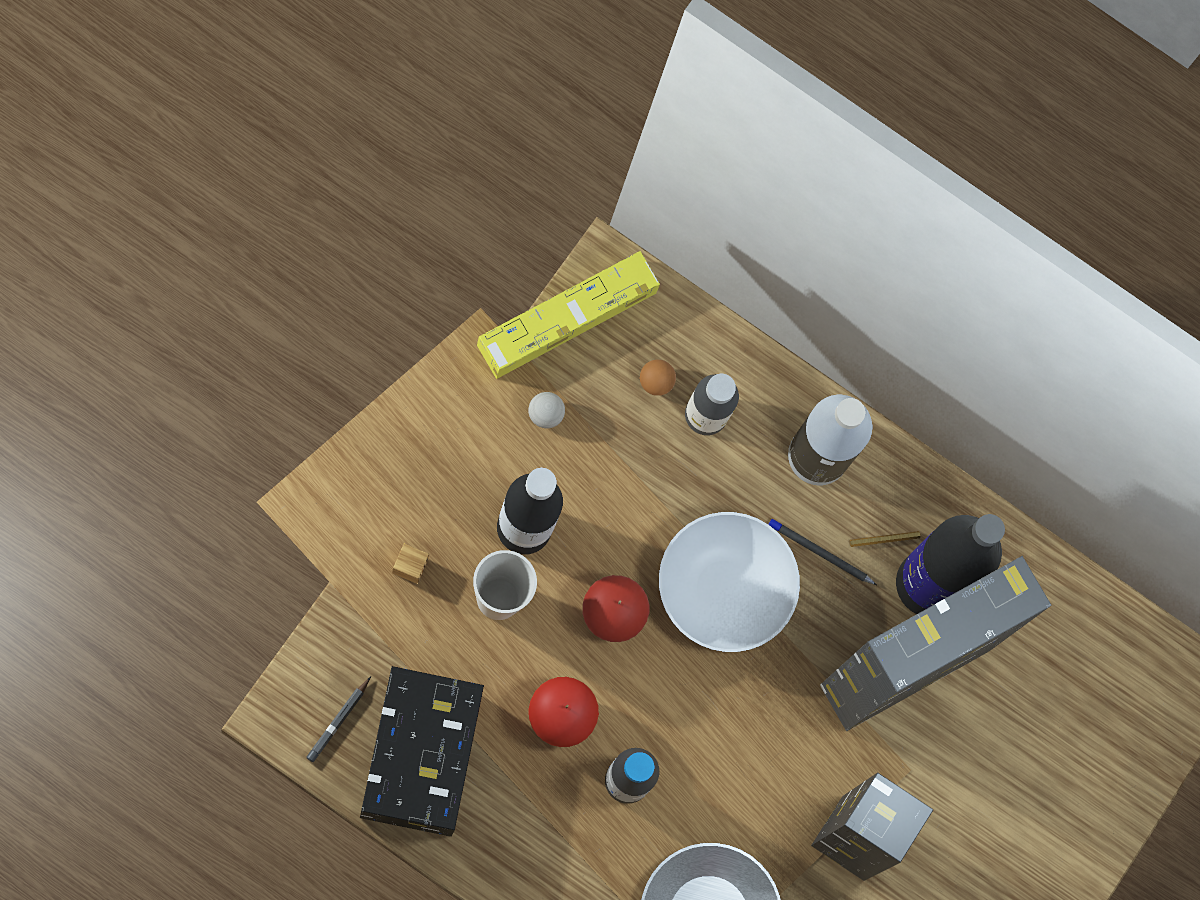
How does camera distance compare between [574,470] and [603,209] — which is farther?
[603,209]

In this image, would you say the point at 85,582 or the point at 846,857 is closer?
the point at 846,857

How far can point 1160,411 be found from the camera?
10.707ft

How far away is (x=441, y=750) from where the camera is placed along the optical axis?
3300 mm

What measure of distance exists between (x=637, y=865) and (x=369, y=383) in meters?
1.19

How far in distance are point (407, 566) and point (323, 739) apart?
204mm

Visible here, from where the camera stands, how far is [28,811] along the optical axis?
13.746 ft

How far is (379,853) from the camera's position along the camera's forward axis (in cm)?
422.3

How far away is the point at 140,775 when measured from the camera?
13.829 ft

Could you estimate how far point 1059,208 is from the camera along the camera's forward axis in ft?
14.84

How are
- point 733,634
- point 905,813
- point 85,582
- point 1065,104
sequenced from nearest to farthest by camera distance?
point 905,813
point 733,634
point 85,582
point 1065,104

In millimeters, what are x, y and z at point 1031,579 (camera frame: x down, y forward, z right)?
(130, 3175, 433)

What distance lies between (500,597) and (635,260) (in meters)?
0.40

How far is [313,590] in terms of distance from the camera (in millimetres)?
4294

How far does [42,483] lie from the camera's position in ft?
14.07

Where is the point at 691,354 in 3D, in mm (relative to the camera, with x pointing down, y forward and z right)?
(-105, 3493, 101)

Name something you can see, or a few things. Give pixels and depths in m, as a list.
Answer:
- box [872,827]: 3.185 m
- bottle [830,439]: 3.320 m

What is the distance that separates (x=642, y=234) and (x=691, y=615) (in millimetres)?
575
